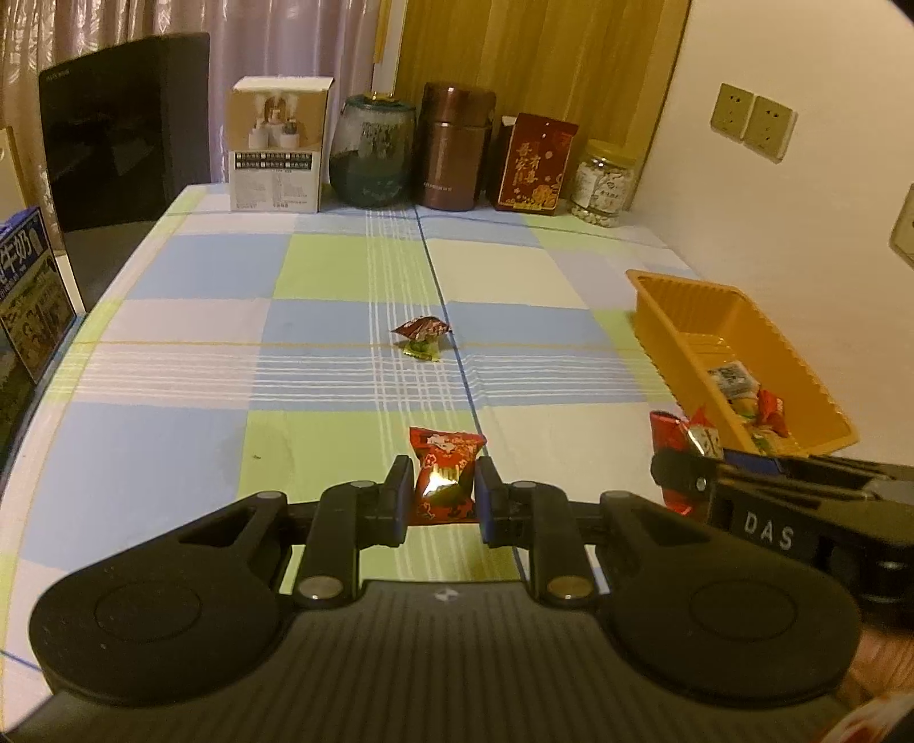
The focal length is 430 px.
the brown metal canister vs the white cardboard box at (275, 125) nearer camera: white cardboard box
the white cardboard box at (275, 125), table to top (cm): 19
